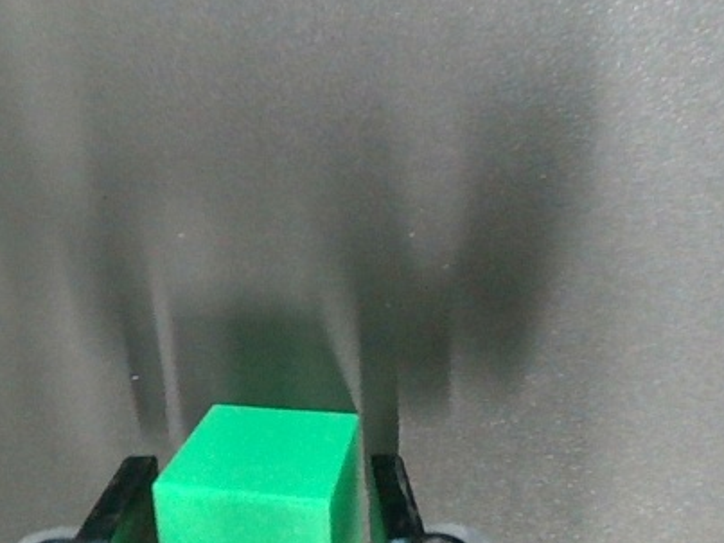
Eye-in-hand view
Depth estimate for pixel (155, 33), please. 14.1 centimeters
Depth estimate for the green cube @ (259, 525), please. 12.9 centimeters
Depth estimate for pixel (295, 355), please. 15.7 centimeters
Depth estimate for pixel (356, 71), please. 13.8 centimeters
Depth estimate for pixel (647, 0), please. 12.8 centimeters
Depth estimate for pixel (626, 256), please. 14.1 centimeters
